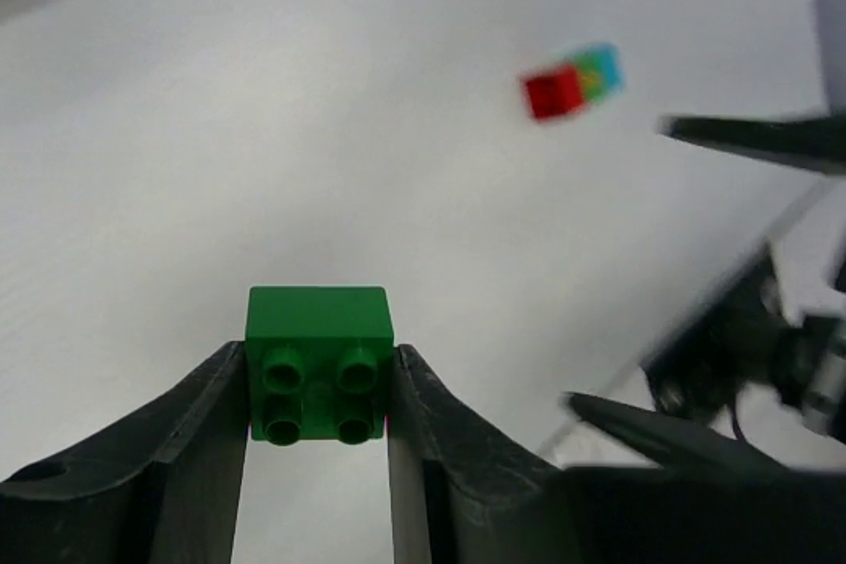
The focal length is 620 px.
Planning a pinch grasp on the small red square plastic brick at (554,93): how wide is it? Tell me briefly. About 3.5 cm.
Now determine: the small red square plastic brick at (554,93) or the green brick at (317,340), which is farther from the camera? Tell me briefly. the small red square plastic brick
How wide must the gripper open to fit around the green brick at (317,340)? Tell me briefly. Approximately 2.9 cm.
